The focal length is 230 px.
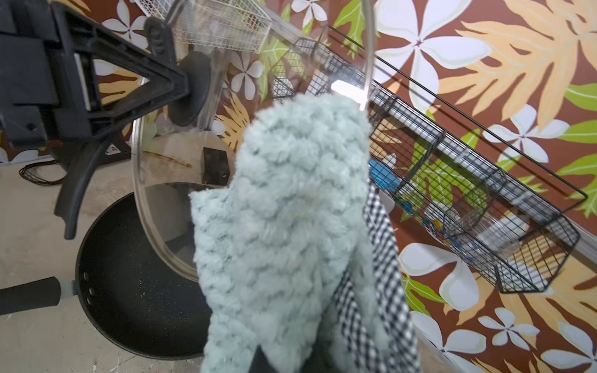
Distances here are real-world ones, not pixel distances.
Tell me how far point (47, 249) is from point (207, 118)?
41.2cm

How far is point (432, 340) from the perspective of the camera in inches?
26.05

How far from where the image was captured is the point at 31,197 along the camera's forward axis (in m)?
0.403

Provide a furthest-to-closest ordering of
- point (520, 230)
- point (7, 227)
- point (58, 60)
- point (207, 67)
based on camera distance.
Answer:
point (520, 230) > point (7, 227) > point (207, 67) > point (58, 60)

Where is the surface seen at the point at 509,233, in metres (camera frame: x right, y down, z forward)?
(0.421, 0.089, 0.500)

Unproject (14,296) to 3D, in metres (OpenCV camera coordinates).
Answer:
(-0.321, 0.115, 0.243)

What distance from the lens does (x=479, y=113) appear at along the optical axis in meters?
0.468

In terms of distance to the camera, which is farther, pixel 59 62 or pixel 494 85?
pixel 494 85

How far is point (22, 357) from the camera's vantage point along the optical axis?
0.916ft

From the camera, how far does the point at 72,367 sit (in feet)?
0.970

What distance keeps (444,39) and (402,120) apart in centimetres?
14.9

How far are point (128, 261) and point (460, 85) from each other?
68.7cm

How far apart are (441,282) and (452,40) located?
500mm

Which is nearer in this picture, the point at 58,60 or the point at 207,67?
the point at 58,60

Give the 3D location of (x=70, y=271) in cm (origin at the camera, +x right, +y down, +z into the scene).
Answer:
(-37.5, 13.1, 36.0)

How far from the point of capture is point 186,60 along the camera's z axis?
0.183 metres

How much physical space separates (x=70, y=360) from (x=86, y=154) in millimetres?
337

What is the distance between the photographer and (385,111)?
527mm

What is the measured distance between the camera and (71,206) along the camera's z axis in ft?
0.463

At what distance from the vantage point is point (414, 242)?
1.999 ft

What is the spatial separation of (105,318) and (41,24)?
33.9 cm

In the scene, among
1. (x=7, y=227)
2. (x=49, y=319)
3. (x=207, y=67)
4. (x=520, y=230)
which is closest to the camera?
(x=207, y=67)

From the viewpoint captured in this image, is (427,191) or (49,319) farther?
(427,191)
